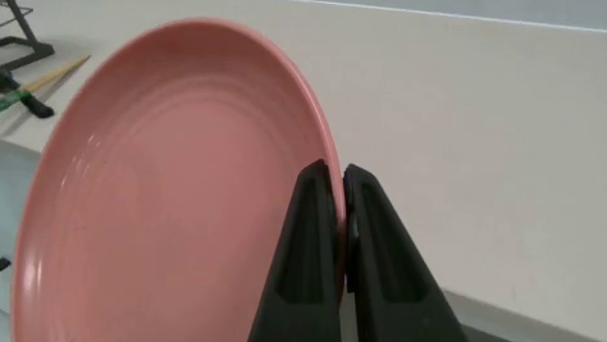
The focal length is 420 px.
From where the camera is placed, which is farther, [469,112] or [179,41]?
[469,112]

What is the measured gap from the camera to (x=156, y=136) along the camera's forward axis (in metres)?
0.18

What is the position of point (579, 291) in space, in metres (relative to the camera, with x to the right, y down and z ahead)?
(0.175, 0.077, 0.259)

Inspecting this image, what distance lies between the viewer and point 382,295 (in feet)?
0.26

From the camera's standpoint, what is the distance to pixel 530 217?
1.039ft

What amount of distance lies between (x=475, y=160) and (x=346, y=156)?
0.388ft

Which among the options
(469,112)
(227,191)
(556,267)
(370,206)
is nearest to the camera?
(370,206)

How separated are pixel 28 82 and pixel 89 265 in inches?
19.96

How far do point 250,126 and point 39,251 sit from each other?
115 millimetres

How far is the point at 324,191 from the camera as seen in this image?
108 mm

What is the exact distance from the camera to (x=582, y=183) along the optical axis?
13.65 inches

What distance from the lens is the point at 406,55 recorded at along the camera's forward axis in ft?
1.93

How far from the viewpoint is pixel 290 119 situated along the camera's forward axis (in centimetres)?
14.2

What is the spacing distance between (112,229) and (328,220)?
0.12 metres

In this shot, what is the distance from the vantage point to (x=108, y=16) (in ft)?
2.66

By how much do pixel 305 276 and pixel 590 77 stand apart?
1.868 feet

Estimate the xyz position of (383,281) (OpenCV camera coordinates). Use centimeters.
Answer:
(1.6, 2.3, 8.5)

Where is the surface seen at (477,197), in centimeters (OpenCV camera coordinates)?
(14.1, 2.2, 33.8)

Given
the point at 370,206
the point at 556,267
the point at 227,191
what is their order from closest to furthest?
the point at 370,206
the point at 227,191
the point at 556,267

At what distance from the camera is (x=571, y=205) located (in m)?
0.33

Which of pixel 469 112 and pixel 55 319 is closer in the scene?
pixel 55 319

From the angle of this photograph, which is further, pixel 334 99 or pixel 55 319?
pixel 334 99

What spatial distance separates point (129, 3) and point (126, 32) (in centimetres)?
19.5
